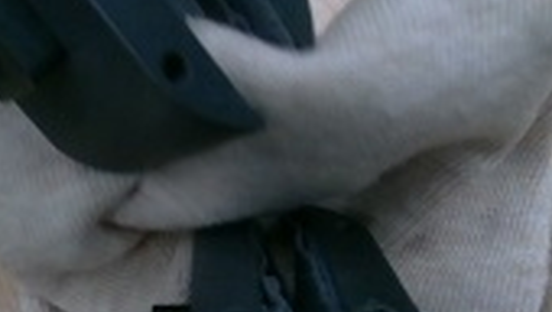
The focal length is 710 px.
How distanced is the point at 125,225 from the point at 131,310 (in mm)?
14

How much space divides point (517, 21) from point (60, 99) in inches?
1.92

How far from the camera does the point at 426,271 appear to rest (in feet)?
0.317

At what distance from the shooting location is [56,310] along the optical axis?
0.100 metres

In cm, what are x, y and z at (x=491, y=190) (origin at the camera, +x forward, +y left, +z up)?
(9.6, -2.8, -0.5)

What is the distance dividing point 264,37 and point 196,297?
28mm

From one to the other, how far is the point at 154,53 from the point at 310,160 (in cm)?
2.7

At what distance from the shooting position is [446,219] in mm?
96

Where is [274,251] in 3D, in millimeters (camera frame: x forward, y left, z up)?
(92, 0, -13)

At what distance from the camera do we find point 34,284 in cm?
9.8

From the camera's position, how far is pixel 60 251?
0.328 ft

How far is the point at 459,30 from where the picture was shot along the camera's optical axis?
0.247 feet

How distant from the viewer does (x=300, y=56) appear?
0.245 ft

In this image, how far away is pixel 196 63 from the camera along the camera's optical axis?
0.211 ft

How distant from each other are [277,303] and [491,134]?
3.1cm

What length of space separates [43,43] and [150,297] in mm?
38

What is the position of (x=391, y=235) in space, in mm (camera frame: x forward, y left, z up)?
(97, -15, -11)

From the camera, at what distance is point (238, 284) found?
0.077m
